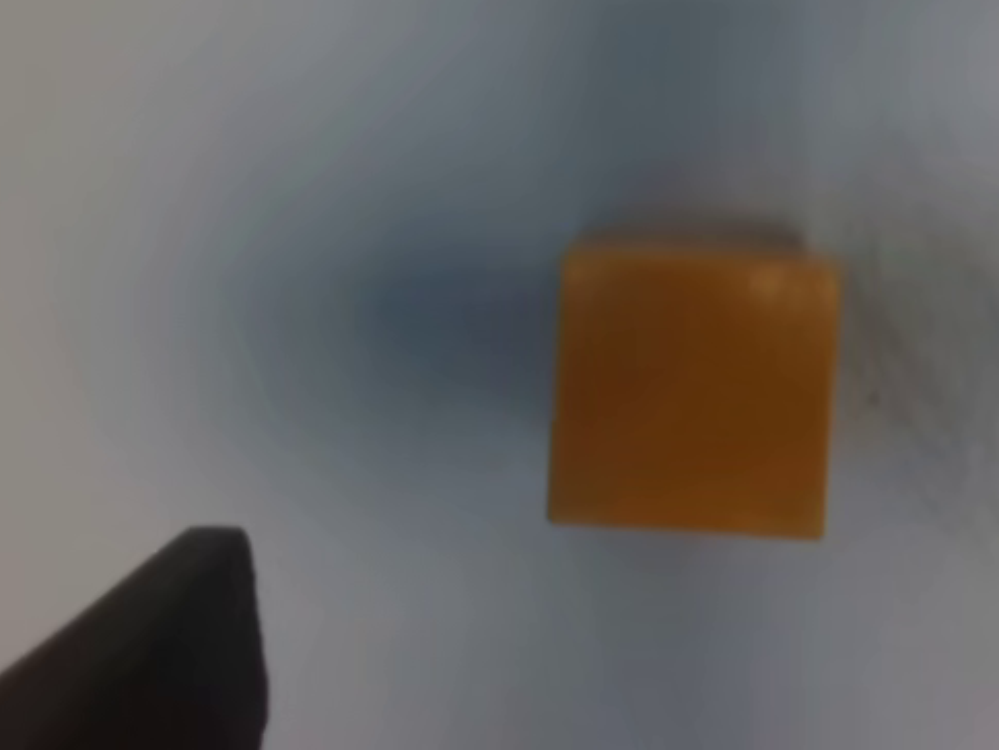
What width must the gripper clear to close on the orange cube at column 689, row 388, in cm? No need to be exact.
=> 4
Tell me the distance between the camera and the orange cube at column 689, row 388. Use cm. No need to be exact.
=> 19
